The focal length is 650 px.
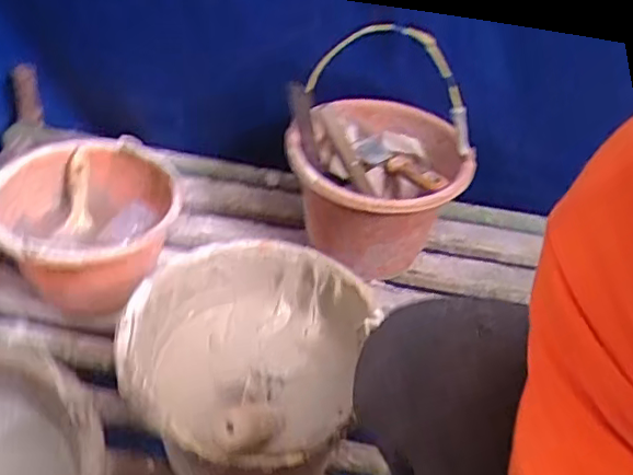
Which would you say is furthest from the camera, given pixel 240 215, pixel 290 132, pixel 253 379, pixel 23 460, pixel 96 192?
pixel 240 215

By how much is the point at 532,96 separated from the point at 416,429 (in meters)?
0.769

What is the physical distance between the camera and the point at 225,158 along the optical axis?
3.994 ft

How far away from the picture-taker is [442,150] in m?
1.030

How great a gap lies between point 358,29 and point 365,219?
0.262 m

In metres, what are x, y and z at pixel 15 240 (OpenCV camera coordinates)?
(-0.358, 0.003, 0.775)

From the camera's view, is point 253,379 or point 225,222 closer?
point 253,379

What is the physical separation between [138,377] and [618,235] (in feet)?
1.431

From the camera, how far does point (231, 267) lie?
75.2 cm

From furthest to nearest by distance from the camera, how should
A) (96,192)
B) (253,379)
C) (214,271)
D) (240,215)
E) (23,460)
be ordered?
(240,215), (96,192), (214,271), (253,379), (23,460)

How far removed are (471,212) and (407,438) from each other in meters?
0.828

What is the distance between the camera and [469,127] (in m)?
0.912

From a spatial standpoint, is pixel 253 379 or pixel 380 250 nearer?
pixel 253 379

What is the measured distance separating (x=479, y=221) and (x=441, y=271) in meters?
0.179

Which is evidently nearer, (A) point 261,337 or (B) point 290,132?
(A) point 261,337

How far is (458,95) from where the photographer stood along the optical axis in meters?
0.900

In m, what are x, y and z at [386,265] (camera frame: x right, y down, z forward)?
(0.105, 0.042, 0.985)

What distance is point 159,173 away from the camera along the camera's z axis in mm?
993

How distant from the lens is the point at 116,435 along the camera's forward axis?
753 mm

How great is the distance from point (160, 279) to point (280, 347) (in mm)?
154

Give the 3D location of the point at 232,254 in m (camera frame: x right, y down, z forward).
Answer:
(-0.097, 0.020, 0.750)

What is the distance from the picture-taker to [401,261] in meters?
0.999

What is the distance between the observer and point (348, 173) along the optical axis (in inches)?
39.12
